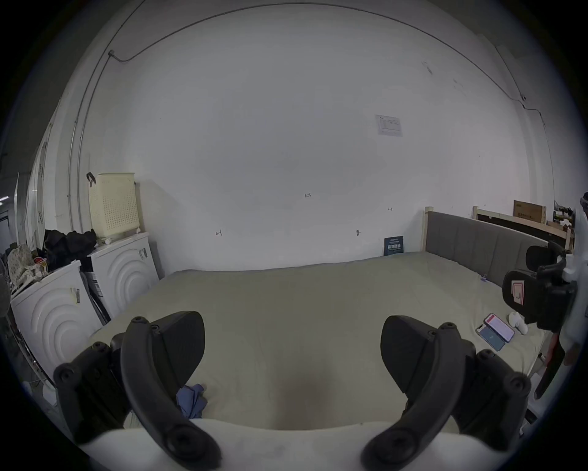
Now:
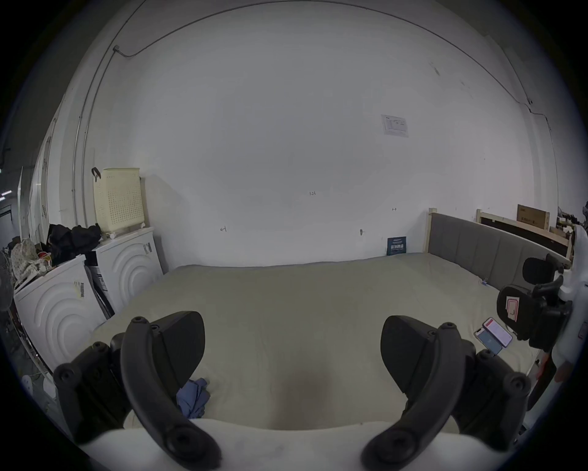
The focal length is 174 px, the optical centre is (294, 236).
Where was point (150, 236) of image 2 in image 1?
[145, 242]
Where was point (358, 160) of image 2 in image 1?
[353, 161]
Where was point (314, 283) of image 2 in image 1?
[311, 286]
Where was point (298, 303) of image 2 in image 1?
[296, 305]
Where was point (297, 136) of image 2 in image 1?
[291, 138]
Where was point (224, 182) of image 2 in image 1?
[218, 186]
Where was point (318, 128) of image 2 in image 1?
[311, 130]
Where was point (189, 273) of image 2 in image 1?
[185, 279]
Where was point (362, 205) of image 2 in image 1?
[358, 206]
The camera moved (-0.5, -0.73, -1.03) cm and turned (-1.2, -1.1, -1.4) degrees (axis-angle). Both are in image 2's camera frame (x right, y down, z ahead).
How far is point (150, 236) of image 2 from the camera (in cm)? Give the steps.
Match in image 1: (145, 242)
Lens distortion: too large to triangulate
Estimated depth ≈ 102.2 cm
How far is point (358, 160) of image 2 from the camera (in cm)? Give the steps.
Match in image 1: (353, 161)
Lens distortion: too large to triangulate
Estimated depth ≈ 105.5 cm
